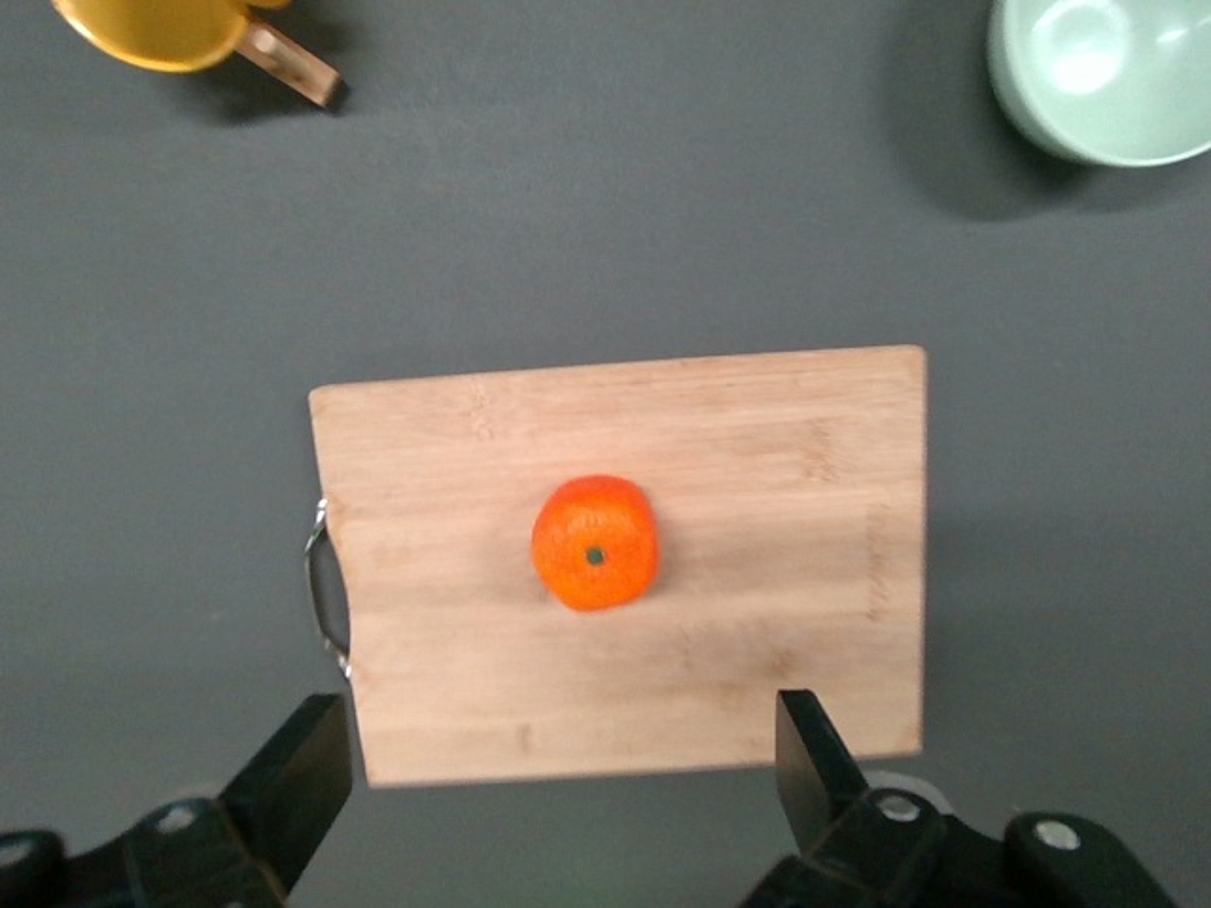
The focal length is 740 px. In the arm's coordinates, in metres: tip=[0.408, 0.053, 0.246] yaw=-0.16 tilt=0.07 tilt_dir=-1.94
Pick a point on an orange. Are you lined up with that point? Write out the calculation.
Orange: at (595, 547)
Going straight down, the gripper lands at: (595, 529)
Offset right in the image ≈ -0.001 m
Offset up in the image ≈ -0.008 m
Image right, in the arm's axes = (cos(yaw), sin(yaw)) = (cos(-0.16), sin(-0.16)) = (0.987, -0.159)
Image up, in the arm's axes = (-sin(yaw), cos(yaw)) = (0.159, 0.987)
Move = offset right × image right + offset up × image up = -0.001 × (0.987, -0.159) + (-0.008) × (0.159, 0.987) = (-0.002, -0.008) m
Goal = tip + move = (0.408, 0.053) + (-0.002, -0.008) = (0.406, 0.045) m
Length of the move = √((-0.002)² + (-0.008)²) = 0.008 m
Lined up (within 0.02 m)? 0.008 < 0.02, so yes
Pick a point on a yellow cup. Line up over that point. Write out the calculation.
Yellow cup: at (171, 36)
Going straight down, the gripper lands at: (595, 529)
Offset right in the image ≈ -0.177 m
Offset up in the image ≈ 0.221 m
Image right, in the arm's axes = (cos(yaw), sin(yaw)) = (cos(-0.16), sin(-0.16)) = (0.987, -0.159)
Image up, in the arm's axes = (-sin(yaw), cos(yaw)) = (0.159, 0.987)
Move = offset right × image right + offset up × image up = -0.177 × (0.987, -0.159) + 0.221 × (0.159, 0.987) = (-0.140, 0.246) m
Goal = tip + move = (0.408, 0.053) + (-0.140, 0.246) = (0.268, 0.299) m
Length of the move = √((-0.140)² + 0.246²) = 0.283 m
Lined up before the move (within 0.02 m)? 0.283 ≥ 0.02, so no
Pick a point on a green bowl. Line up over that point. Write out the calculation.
Green bowl: at (1104, 80)
Going straight down, the gripper lands at: (595, 529)
Offset right in the image ≈ 0.256 m
Offset up in the image ≈ 0.215 m
Image right, in the arm's axes = (cos(yaw), sin(yaw)) = (cos(-0.16), sin(-0.16)) = (0.987, -0.159)
Image up, in the arm's axes = (-sin(yaw), cos(yaw)) = (0.159, 0.987)
Move = offset right × image right + offset up × image up = 0.256 × (0.987, -0.159) + 0.215 × (0.159, 0.987) = (0.287, 0.172) m
Goal = tip + move = (0.408, 0.053) + (0.287, 0.172) = (0.695, 0.225) m
Length of the move = √(0.287² + 0.172²) = 0.335 m
Lined up before the move (within 0.02 m)? 0.335 ≥ 0.02, so no
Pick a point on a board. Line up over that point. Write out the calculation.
Board: at (776, 462)
Going straight down, the gripper lands at: (595, 529)
Offset right in the image ≈ 0.097 m
Offset up in the image ≈ 0.023 m
Image right, in the arm's axes = (cos(yaw), sin(yaw)) = (cos(-0.16), sin(-0.16)) = (0.987, -0.159)
Image up, in the arm's axes = (-sin(yaw), cos(yaw)) = (0.159, 0.987)
Move = offset right × image right + offset up × image up = 0.097 × (0.987, -0.159) + 0.023 × (0.159, 0.987) = (0.099, 0.007) m
Goal = tip + move = (0.408, 0.053) + (0.099, 0.007) = (0.507, 0.060) m
Length of the move = √(0.099² + 0.007²) = 0.099 m
Lined up before the move (within 0.02 m)? 0.099 ≥ 0.02, so no
